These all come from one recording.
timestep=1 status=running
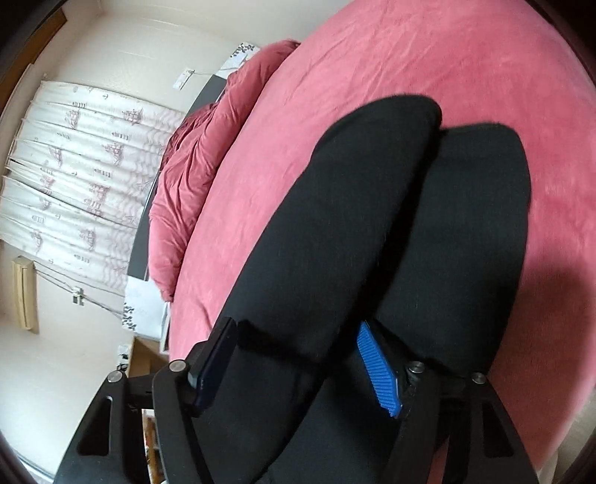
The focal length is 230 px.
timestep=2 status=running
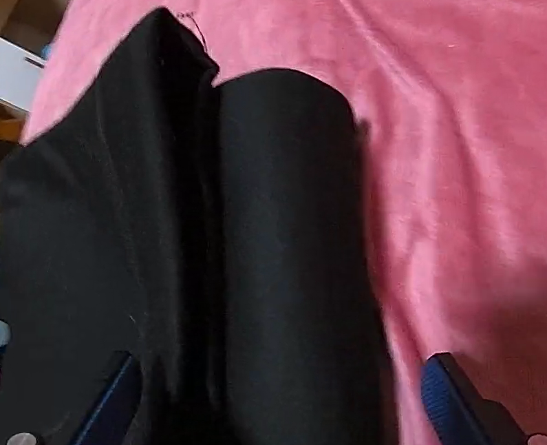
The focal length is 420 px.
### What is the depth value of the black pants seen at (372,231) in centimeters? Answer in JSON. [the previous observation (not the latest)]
{"answer_cm": 9.8}

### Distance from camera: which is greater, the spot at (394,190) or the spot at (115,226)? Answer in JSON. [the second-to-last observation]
{"answer": "spot at (115,226)"}

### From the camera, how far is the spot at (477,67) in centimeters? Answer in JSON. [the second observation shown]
{"answer_cm": 13.3}

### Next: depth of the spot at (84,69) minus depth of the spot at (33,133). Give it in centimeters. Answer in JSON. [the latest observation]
{"answer_cm": -8.4}

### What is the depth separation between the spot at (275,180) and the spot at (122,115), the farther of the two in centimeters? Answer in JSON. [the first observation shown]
{"answer_cm": 92.3}

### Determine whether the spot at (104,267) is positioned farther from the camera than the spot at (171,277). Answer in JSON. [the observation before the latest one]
{"answer": true}

